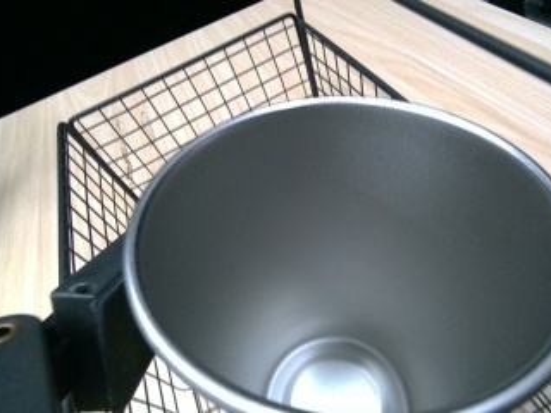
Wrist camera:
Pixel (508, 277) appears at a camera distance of 7.4 cm.
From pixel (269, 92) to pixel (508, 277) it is 27.3 cm.
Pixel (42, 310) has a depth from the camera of 23.6 cm.
